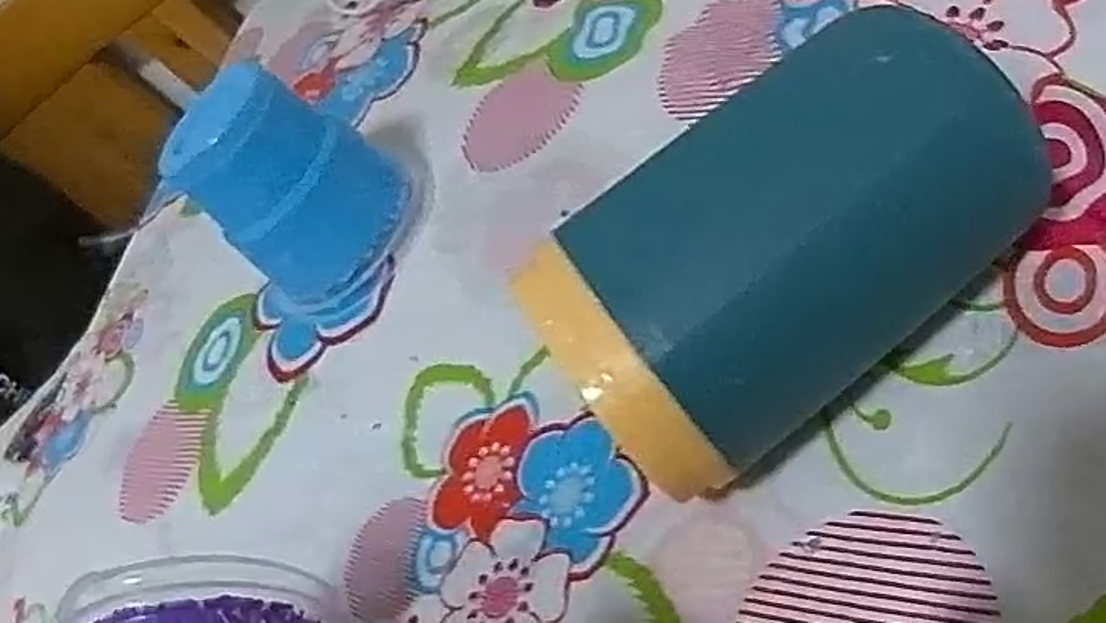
Right or left: which direction should I push the blue cup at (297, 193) to widen its gap from the photo's centre line?
left
If the blue cup were pushed to the left in the image, would it end up nearer the photo's centre?
no
